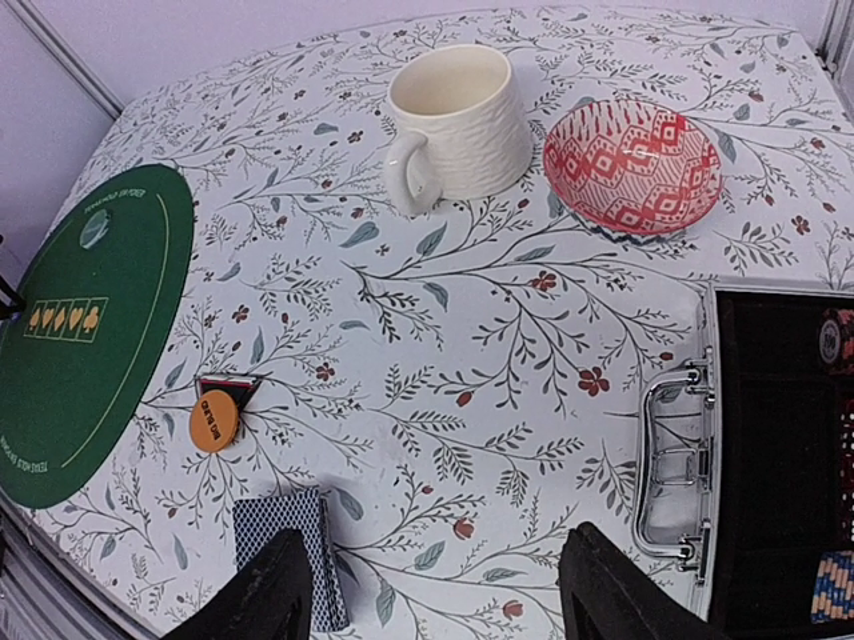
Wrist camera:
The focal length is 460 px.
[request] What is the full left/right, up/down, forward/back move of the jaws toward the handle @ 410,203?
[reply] Left: 0.5 in, up: 1.1 in and forward: 9.8 in
